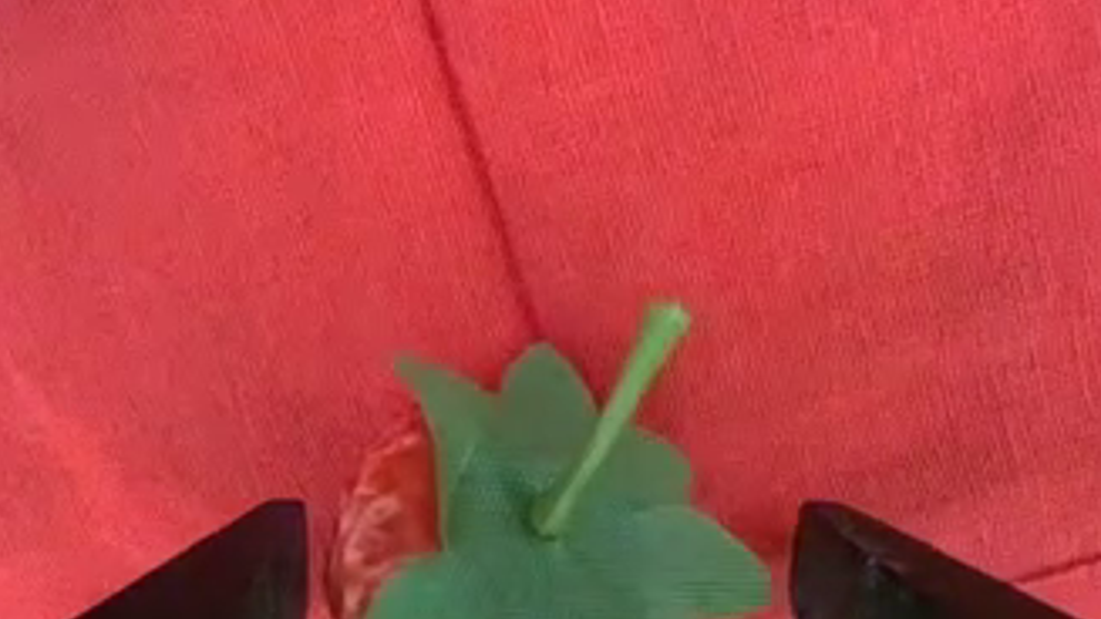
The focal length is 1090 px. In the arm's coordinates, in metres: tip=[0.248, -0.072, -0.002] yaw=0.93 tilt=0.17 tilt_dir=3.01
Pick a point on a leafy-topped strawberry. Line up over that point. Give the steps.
Leafy-topped strawberry: at (530, 553)
Spot straight below the gripper: (557, 550)
Error right in the picture ≈ -0.002 m
Error up in the picture ≈ 0.005 m
Picture right, in the arm's axes = (cos(yaw), sin(yaw)) = (cos(0.93), sin(0.93)) = (0.598, 0.802)
Picture up, in the arm's axes = (-sin(yaw), cos(yaw)) = (-0.802, 0.598)
Move = error right · picture right + error up · picture up = -0.002 · (0.598, 0.802) + 0.005 · (-0.802, 0.598) = (-0.005, 0.001) m
New position = tip + move = (0.248, -0.072) + (-0.005, 0.001) = (0.243, -0.071) m
Distance to move = √((-0.005)² + 0.001²) = 0.005 m
Lined up before moving (within 0.02 m)? 0.005 < 0.02, so yes
